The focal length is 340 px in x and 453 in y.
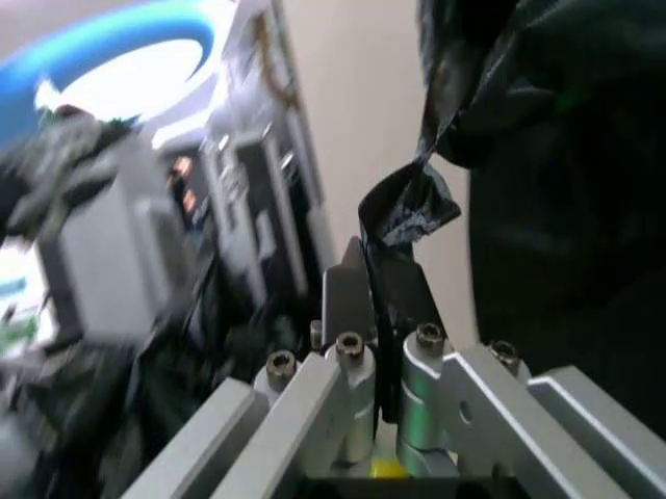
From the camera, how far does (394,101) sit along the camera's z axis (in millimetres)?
509

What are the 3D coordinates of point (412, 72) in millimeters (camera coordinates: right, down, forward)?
(116, -186, 470)

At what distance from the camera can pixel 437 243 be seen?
1.631 ft

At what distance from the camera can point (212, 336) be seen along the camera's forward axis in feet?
2.81

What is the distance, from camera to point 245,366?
2.518ft

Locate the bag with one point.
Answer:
(404, 212)

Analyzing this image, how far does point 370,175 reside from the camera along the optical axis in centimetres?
59.6

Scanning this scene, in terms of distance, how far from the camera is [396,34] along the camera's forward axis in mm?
478

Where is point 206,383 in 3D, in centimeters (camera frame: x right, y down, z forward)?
(-28.9, 23.5, 79.6)

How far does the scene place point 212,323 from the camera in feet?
2.86

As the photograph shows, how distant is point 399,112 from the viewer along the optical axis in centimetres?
50.7
